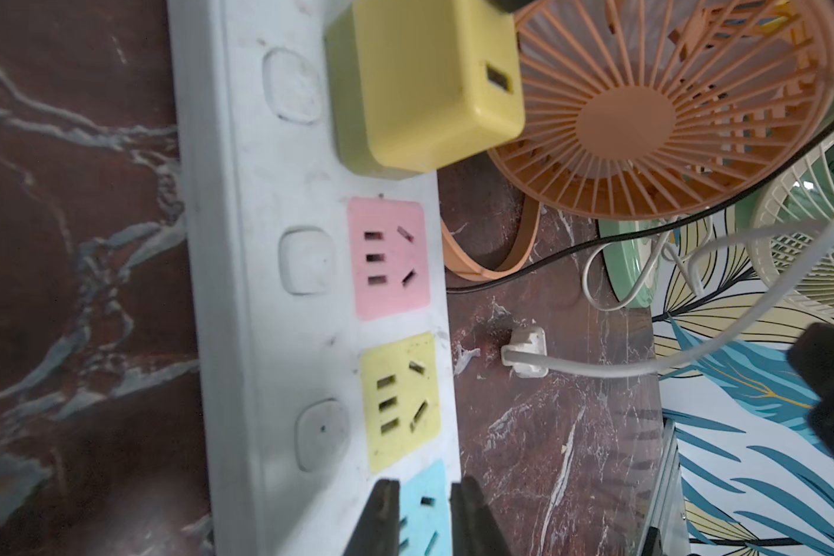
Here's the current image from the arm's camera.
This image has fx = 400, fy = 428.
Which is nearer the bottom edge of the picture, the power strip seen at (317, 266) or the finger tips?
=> the finger tips
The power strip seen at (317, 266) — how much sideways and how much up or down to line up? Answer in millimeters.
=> left 28 mm, up 42 mm
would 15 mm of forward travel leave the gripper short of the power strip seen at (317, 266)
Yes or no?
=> yes
